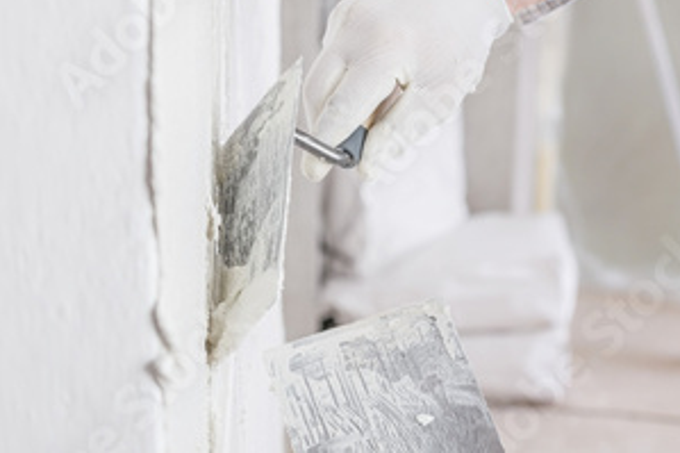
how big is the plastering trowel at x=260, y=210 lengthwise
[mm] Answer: 167 millimeters
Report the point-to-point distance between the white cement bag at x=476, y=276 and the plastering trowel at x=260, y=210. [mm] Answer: 1409 millimeters
